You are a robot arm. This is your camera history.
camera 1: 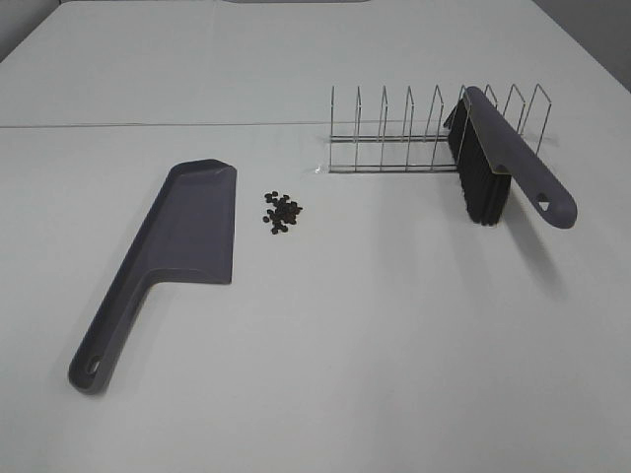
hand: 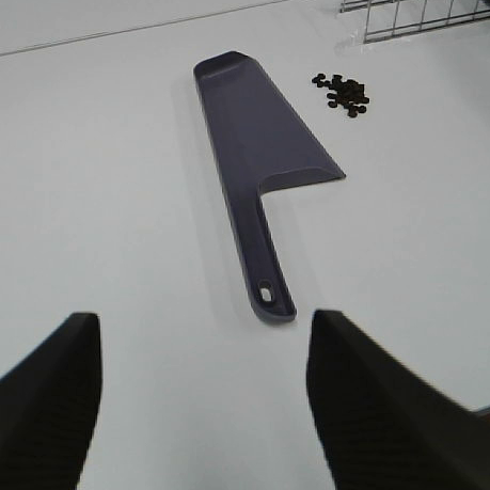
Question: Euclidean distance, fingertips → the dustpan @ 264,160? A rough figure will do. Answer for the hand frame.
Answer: ~16 inches

